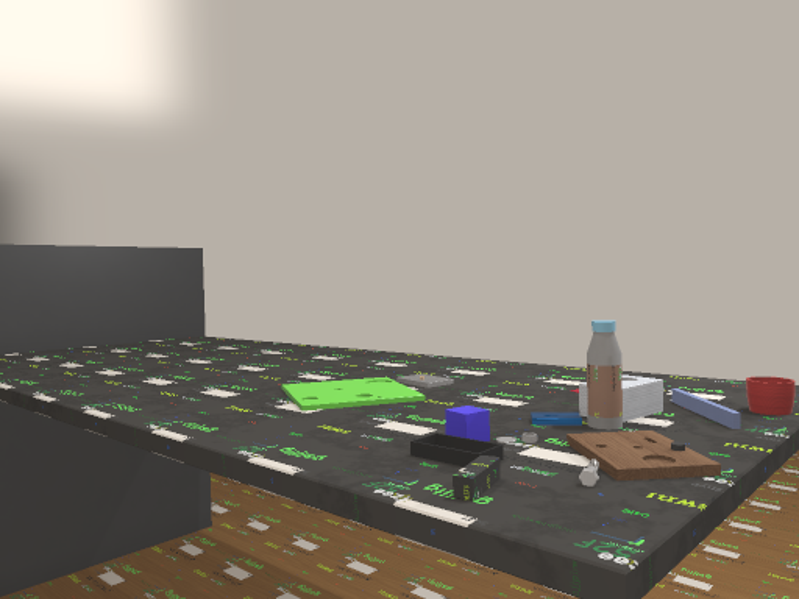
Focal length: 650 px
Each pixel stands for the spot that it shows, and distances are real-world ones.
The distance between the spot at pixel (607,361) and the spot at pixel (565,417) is 9.8 centimetres.
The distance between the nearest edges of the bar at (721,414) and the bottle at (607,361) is 12.7 centimetres.
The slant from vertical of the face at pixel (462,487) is 0°.
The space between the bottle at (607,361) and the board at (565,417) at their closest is 0.7 centimetres.
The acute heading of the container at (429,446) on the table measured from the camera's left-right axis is 41°.
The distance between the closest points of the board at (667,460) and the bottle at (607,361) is 5.8 centimetres.
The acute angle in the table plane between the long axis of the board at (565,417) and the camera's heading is 82°.
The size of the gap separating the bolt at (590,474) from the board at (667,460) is 0.6 centimetres.
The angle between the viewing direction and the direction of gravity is 88°.
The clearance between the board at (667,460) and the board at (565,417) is 8.8 centimetres.
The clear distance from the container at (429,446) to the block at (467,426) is 2.2 centimetres.
